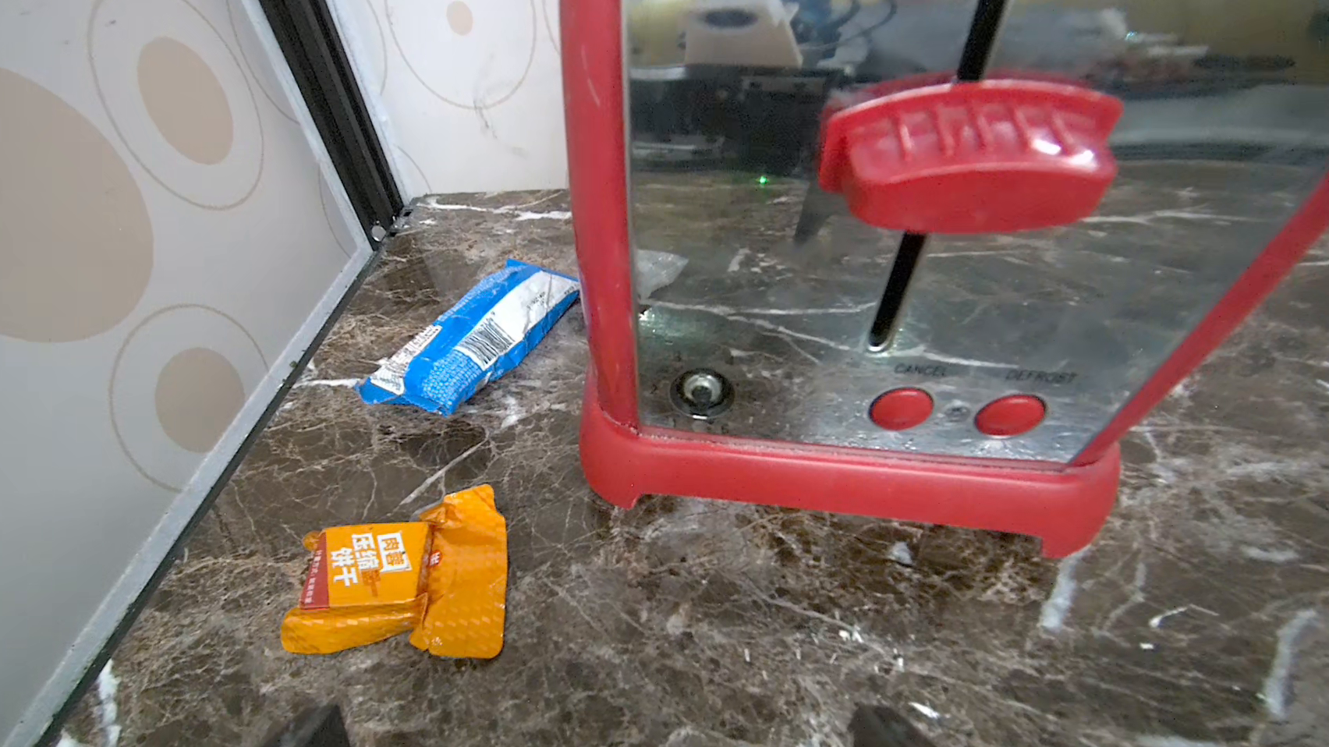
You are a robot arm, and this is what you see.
(1) Is the breadth of the blue wrapper seen at (484, 335) smaller than 83 millimetres?
Solution: yes
(2) Could you estimate how far the orange wrapper seen at (395, 576) is from the camera (millimetres)? No need to be exact. Say it as you would aloud.
Solution: one hundred eighty-six millimetres
(3) The blue wrapper seen at (484, 335) is how far from the camera (millimetres)? No need to be exact. Say it as you would aloud.
Solution: two hundred sixty-three millimetres
